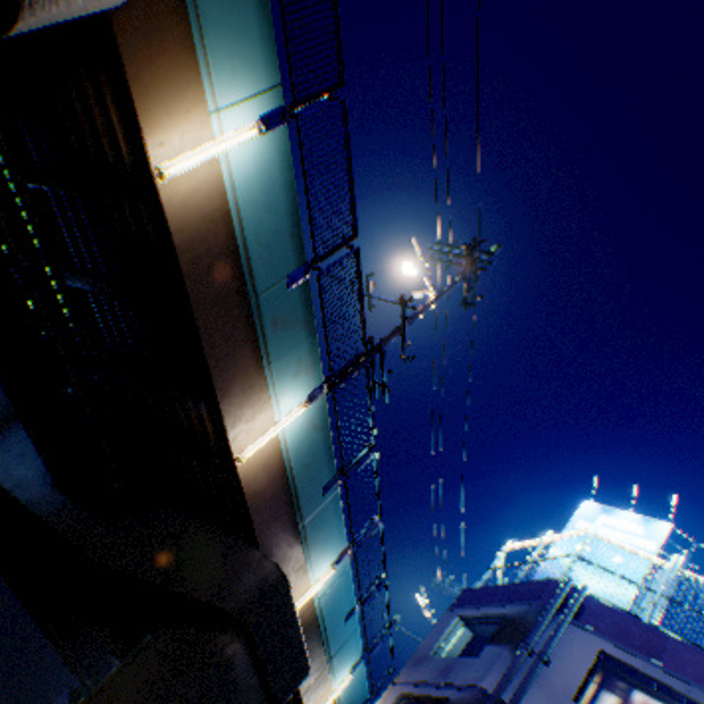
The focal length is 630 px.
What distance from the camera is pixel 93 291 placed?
1075cm

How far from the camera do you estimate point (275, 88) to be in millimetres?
9617

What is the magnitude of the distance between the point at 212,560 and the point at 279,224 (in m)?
6.69

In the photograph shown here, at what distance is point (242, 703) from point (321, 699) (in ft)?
18.4

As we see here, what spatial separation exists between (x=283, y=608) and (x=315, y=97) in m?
9.28

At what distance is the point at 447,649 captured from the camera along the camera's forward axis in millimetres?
18070

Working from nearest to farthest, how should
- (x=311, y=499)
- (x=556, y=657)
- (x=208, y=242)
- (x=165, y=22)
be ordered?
(x=165, y=22) < (x=208, y=242) < (x=311, y=499) < (x=556, y=657)

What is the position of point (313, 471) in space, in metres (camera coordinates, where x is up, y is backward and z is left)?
(-2.59, -13.21, 0.86)

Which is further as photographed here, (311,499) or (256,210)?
(311,499)

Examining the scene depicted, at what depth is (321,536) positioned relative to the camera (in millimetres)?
14245

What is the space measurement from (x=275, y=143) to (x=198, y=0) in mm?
2169

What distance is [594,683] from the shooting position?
50.2 ft

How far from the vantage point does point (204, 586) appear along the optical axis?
38.3 ft

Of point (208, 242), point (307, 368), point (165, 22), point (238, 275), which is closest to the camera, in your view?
point (165, 22)

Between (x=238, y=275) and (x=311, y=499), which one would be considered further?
(x=311, y=499)

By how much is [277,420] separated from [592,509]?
45.4 ft

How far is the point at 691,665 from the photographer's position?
14967 millimetres

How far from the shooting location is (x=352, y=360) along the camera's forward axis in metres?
13.3

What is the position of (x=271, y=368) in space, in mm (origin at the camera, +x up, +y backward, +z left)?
(-346, -11229, 1469)

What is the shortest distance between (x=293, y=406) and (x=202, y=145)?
5058mm

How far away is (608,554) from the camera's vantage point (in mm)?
19435

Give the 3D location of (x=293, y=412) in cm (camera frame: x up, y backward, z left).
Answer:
(-120, -1200, 116)
